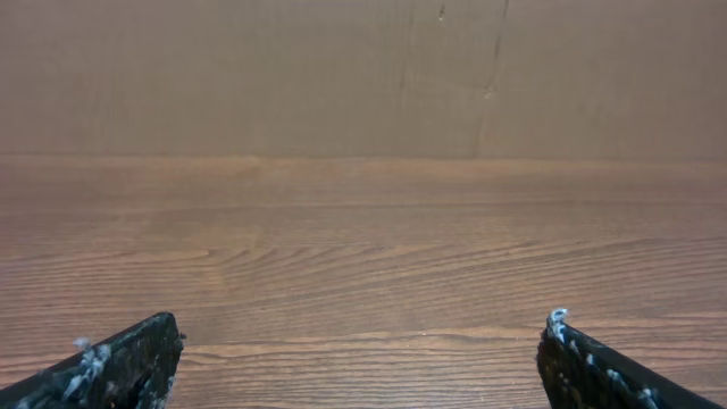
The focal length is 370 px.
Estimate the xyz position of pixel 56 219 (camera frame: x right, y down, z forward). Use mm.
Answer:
(-349, 17, 413)

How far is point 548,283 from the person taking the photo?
1.232 feet

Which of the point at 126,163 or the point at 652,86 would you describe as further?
the point at 652,86

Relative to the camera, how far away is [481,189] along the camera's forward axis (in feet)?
1.810

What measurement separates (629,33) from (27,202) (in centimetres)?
89.5

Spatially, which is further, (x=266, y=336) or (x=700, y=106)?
(x=700, y=106)

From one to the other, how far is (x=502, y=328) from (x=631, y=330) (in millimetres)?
120

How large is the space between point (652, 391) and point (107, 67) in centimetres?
65.3

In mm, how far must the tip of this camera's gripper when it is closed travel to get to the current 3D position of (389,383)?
199

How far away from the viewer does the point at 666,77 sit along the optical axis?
0.641 m

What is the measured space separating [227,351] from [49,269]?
209 millimetres

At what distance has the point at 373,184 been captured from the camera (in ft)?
1.773

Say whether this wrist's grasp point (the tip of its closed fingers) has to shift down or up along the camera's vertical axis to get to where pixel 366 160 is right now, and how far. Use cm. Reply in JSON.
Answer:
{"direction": "up", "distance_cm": 10.7}

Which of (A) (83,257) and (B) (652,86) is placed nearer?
(A) (83,257)

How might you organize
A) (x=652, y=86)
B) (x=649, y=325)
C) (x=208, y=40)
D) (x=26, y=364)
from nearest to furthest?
(x=26, y=364), (x=649, y=325), (x=208, y=40), (x=652, y=86)

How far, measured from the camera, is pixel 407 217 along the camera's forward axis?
18.40 inches

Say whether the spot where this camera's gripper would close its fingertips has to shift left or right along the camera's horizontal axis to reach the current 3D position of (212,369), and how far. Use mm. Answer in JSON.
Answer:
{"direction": "left", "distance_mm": 110}

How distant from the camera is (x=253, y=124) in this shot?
0.583 metres

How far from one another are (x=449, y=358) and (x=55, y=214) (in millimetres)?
460

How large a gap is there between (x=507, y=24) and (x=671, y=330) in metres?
0.458

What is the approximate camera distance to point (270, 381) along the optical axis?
0.263 meters

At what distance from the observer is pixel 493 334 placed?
0.314 m

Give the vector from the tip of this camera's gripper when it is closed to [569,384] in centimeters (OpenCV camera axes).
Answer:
(4.8, 0.7, -1.2)

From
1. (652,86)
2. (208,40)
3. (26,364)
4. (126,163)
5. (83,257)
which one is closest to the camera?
(26,364)

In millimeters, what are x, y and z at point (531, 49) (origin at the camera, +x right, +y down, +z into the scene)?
(266, -249, 585)

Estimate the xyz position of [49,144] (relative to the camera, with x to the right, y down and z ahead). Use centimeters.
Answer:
(-47.8, -9.2, 55.4)

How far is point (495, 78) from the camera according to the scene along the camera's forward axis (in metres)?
0.601
